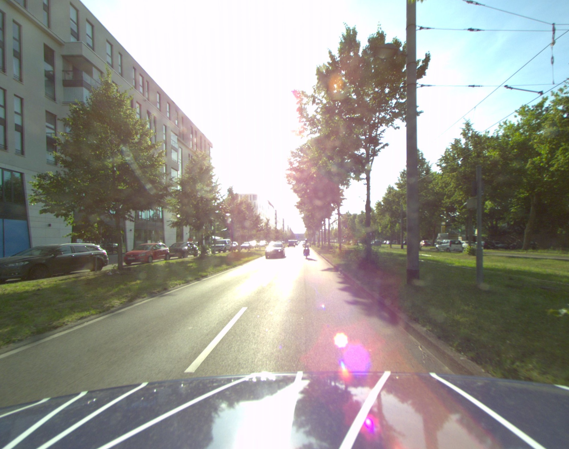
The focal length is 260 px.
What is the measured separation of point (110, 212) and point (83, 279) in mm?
3070

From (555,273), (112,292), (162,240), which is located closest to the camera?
(112,292)

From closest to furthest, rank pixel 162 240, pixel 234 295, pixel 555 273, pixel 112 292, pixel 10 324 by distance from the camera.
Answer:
pixel 10 324 < pixel 234 295 < pixel 112 292 < pixel 555 273 < pixel 162 240

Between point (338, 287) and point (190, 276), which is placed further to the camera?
point (190, 276)

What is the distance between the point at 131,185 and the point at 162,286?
5.05 m

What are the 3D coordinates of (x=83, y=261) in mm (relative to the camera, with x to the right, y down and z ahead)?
(-9605, 1831, 12942)

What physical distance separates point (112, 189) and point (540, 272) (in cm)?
1976

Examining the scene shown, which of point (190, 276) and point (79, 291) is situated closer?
point (79, 291)

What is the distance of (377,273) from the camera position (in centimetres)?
1084

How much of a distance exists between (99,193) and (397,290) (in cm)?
1165

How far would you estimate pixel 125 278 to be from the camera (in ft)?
38.2

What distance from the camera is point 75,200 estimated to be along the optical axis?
1054 cm

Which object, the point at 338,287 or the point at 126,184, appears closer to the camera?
the point at 338,287

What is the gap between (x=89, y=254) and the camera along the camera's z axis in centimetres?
1351

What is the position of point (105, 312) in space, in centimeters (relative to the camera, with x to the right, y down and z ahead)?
(-430, 214, 638)

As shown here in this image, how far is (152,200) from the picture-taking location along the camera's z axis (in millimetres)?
13219

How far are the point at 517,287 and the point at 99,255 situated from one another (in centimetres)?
1818

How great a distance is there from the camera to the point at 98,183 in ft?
39.1

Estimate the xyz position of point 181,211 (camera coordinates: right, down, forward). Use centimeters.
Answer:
(-756, -92, 1990)

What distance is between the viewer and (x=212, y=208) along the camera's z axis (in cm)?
2326

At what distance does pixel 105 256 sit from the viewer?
1444cm

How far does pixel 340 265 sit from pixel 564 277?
9.49 m

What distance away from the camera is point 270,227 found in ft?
200
